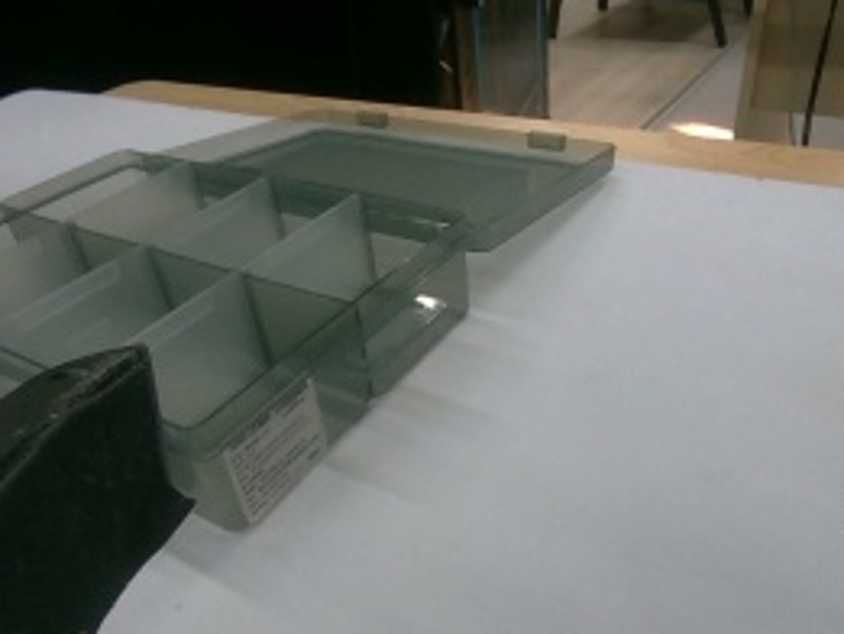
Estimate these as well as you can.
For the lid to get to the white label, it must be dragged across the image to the left.
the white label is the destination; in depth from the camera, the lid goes closer
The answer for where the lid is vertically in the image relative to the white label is up.
